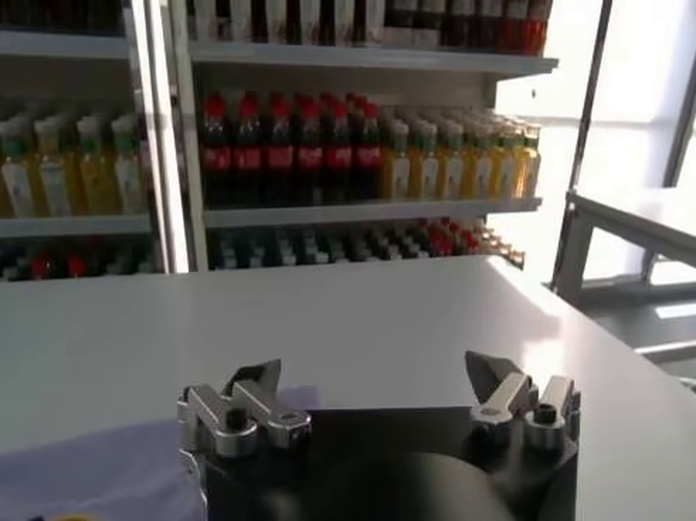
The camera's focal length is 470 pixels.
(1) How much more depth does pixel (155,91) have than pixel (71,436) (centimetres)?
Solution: 55.2 centimetres
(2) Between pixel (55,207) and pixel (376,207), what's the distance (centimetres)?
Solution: 71.4 centimetres
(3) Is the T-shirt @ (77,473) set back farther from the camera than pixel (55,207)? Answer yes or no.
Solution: no
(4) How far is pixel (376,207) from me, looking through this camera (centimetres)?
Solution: 114.2 centimetres
